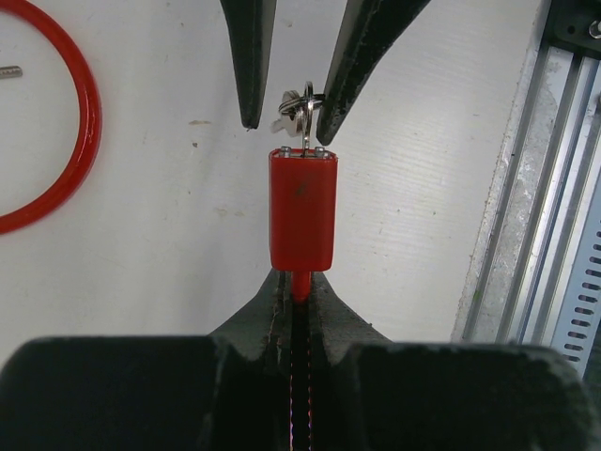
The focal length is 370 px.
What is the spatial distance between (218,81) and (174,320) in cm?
18.2

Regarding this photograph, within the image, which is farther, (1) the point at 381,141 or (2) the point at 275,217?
(1) the point at 381,141

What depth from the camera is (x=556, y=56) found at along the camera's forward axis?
0.957 ft

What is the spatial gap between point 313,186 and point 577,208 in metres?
0.31

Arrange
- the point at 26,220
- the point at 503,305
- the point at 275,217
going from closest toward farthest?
the point at 275,217
the point at 26,220
the point at 503,305

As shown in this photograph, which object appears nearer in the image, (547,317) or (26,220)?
(26,220)

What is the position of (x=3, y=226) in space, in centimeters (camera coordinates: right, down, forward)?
(-21.0, -0.2, 25.7)

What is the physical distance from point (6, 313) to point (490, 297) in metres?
0.38

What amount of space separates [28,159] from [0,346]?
14.0cm

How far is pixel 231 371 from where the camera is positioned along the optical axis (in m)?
0.04

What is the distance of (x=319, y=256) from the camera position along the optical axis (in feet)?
0.33

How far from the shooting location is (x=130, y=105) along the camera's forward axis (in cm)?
26.5

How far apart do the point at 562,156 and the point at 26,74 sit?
413mm

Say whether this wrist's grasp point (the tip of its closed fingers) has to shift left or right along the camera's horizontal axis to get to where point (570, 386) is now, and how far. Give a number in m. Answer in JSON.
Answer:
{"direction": "right", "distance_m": 0.024}

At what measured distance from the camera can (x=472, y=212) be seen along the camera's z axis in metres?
0.29

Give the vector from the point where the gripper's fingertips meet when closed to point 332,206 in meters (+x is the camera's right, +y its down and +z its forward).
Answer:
(0.008, -0.024, -0.051)

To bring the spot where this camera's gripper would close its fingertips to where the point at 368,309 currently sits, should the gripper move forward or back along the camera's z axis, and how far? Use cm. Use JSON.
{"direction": "forward", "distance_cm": 14.3}

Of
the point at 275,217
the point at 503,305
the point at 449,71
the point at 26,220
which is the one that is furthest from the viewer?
the point at 503,305

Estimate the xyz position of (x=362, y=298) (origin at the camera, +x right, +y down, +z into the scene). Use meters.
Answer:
(0.049, 0.055, 0.291)

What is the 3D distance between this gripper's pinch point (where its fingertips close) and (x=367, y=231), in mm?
148

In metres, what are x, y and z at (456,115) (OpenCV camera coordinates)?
(0.122, -0.089, 0.286)

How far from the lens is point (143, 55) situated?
0.864 feet

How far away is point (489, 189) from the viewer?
0.29m

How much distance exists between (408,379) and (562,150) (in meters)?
0.34

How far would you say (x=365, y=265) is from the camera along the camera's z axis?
289mm

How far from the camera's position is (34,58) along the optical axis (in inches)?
10.13

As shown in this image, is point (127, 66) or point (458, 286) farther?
point (458, 286)
